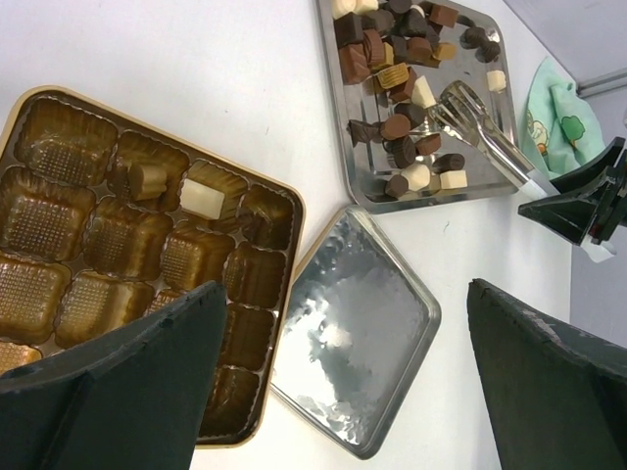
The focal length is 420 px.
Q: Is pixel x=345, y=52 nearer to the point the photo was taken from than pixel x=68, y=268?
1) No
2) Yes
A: 1)
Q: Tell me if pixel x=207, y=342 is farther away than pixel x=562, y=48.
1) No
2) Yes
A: 1)
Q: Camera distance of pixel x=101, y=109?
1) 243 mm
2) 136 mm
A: 1)
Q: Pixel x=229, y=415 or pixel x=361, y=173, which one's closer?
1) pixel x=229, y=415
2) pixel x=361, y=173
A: 1)
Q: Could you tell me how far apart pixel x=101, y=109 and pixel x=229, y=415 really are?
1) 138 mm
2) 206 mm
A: 2)
